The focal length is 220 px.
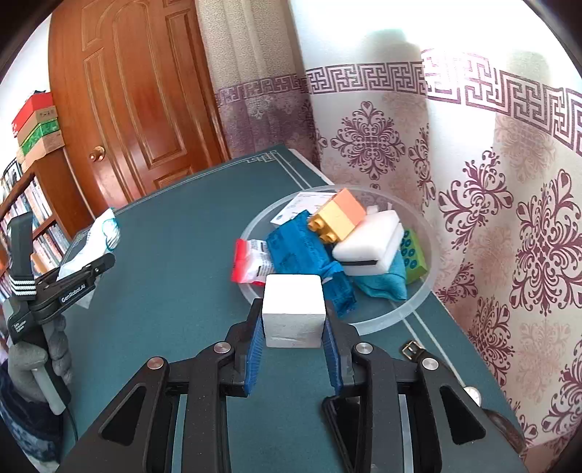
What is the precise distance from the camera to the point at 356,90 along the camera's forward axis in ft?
0.952

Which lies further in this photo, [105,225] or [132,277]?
[132,277]

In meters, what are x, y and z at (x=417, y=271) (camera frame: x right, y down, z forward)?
(0.123, 0.024, 0.195)

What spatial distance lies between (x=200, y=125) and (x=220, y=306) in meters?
0.859

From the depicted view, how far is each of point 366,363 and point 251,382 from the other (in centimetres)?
4.1

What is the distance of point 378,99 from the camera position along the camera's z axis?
0.942 feet

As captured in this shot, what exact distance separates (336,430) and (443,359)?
4.39 inches

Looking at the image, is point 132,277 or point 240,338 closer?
point 240,338

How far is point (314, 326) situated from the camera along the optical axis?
102 millimetres

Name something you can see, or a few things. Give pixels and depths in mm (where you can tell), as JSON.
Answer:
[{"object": "white sponge block", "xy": [370, 251], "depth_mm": 168}, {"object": "blue crinkly packet", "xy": [302, 247], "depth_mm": 192}, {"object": "red-and-white sachet", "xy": [251, 262], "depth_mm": 212}, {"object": "teal cloth", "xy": [385, 280], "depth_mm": 189}, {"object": "green brick", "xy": [414, 258], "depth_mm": 203}, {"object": "clear bowl", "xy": [418, 302]}]

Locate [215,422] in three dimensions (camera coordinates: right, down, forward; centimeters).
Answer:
(-2.0, 4.6, 4.3)

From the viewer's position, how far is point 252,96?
0.488 meters

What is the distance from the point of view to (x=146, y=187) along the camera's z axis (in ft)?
2.765

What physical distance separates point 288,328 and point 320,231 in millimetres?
111

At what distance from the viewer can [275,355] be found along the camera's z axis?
18.7cm

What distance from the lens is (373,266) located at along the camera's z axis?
171mm

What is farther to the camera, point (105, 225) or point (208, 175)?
point (208, 175)

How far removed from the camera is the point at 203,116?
30.53 inches
